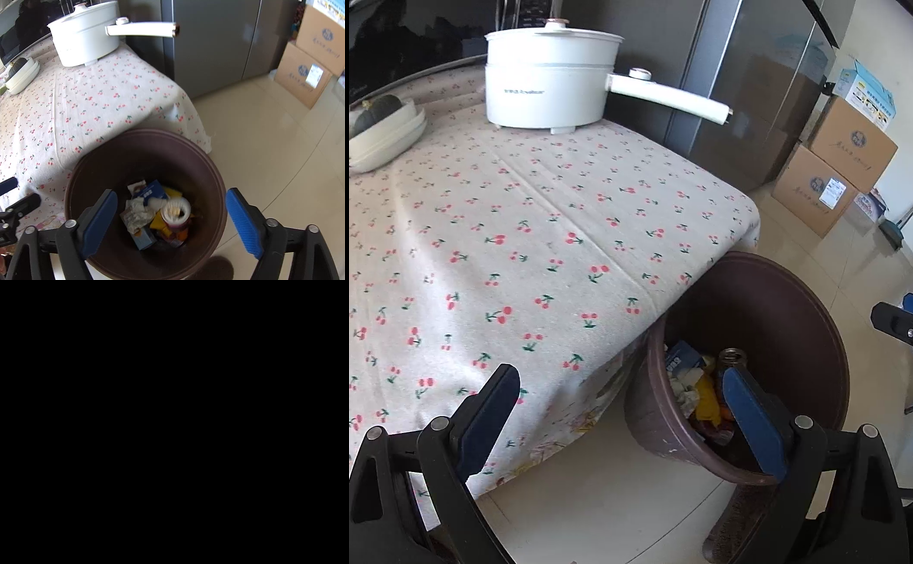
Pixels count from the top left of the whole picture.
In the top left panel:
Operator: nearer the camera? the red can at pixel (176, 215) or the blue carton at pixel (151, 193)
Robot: That would be the red can.
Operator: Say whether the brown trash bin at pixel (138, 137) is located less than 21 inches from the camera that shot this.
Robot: yes
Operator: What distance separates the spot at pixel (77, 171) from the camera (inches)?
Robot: I'd estimate 8.9 inches.
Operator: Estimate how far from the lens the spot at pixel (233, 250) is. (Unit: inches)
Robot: The spot at pixel (233, 250) sits about 13.8 inches away.
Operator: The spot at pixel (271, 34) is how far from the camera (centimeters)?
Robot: That's 53.4 centimeters.
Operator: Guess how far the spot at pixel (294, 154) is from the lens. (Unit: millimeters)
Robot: I'd estimate 500 millimeters.
